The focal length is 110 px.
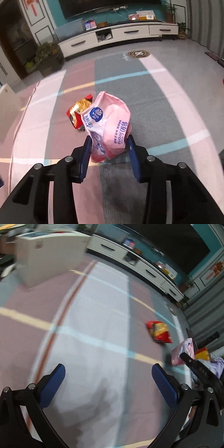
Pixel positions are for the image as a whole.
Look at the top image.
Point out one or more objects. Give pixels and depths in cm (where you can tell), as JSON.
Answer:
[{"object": "carpet", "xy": [147, 95], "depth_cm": 23.0}, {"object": "round patterned mat", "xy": [139, 54], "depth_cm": 35.9}, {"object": "white board", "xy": [0, 111]}]

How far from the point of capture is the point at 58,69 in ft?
4.775

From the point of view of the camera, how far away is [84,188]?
0.140 meters

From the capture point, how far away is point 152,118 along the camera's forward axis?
0.194 metres

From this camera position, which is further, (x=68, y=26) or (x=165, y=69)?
(x=68, y=26)

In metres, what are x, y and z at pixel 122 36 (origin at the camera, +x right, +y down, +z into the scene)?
(0.161, -1.162, 1.389)

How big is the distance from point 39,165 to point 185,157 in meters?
0.193

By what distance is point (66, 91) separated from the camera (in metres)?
0.304

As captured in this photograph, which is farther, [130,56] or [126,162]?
[130,56]

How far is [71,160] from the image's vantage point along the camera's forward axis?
0.074 meters

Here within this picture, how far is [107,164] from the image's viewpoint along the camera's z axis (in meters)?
0.161

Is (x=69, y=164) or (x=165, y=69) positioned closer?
(x=69, y=164)

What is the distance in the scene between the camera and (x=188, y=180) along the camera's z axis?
0.049 meters

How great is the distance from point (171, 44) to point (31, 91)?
1949 millimetres

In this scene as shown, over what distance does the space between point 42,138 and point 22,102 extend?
24.9 centimetres

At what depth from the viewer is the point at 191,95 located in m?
0.692

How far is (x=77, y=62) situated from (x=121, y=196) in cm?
167.2

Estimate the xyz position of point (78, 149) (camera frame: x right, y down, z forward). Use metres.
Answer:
(-0.030, 0.034, 0.092)
